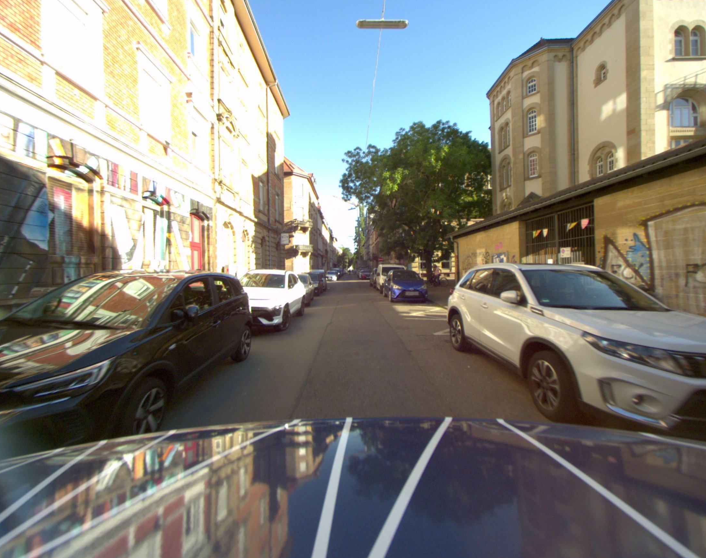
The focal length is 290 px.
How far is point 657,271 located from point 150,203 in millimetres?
13132

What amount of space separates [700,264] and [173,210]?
43.4 ft

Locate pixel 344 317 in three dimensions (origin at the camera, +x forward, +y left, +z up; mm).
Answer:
(10342, 286, -1333)

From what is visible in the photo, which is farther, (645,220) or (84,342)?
(645,220)

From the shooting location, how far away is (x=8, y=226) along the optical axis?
16.2ft

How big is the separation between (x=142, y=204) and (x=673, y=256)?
13203mm

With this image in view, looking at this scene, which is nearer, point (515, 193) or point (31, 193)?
point (31, 193)

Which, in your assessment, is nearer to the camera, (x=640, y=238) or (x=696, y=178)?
(x=696, y=178)

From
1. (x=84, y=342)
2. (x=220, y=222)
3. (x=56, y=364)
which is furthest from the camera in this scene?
(x=220, y=222)

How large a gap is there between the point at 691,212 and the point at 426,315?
269 inches

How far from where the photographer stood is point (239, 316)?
16.1 ft

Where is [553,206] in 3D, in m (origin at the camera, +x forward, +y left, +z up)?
(8.70, -5.93, 2.14)

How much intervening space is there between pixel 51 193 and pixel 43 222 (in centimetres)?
74

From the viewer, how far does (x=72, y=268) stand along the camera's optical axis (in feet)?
20.6

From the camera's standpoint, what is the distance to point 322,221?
60.5 meters

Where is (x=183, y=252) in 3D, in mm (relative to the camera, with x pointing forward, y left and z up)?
(10267, 5984, 951)

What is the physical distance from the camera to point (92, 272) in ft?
22.2

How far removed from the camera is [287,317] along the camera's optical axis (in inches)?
310

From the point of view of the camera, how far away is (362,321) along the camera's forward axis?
947 cm

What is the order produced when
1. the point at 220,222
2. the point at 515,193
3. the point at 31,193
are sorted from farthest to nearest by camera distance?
1. the point at 515,193
2. the point at 220,222
3. the point at 31,193

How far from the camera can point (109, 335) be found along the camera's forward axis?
273cm

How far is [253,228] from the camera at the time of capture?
17.7 meters

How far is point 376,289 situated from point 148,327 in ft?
62.7
